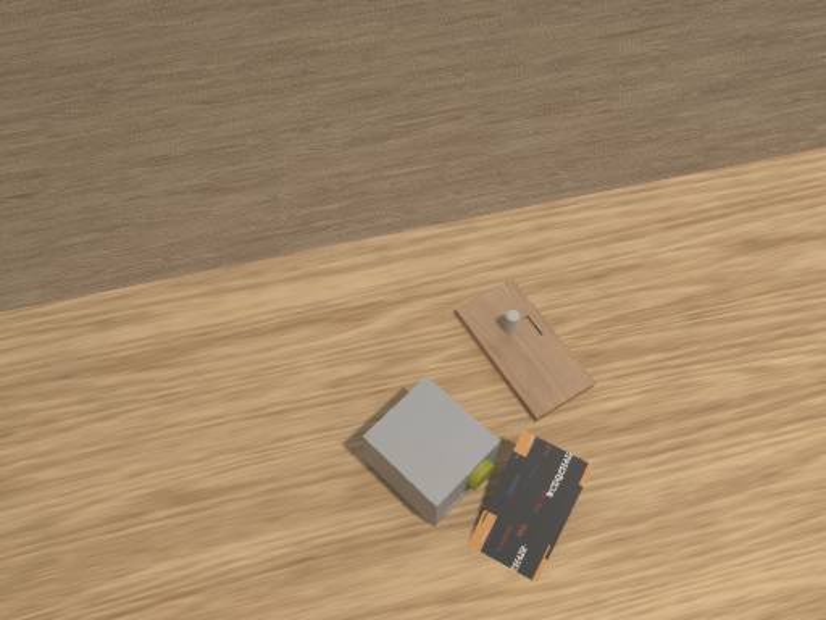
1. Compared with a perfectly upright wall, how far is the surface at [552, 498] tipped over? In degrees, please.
Roughly 63 deg
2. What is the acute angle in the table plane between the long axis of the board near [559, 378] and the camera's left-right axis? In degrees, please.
Roughly 58 deg
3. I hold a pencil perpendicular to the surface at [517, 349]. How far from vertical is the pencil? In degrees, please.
Roughly 0 deg
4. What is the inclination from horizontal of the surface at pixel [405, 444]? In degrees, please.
Roughly 0 deg
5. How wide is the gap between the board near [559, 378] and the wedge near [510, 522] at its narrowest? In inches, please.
Roughly 1.1 in
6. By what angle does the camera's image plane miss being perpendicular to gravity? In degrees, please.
Roughly 30 deg
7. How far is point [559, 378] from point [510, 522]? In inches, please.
Roughly 4.9 in
